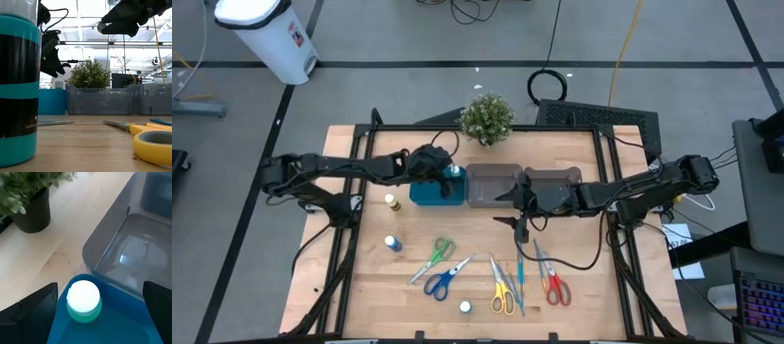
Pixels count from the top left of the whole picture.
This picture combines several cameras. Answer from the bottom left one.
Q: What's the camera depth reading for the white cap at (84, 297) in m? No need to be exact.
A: approximately 0.12 metres
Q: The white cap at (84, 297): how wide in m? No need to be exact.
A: approximately 0.03 metres
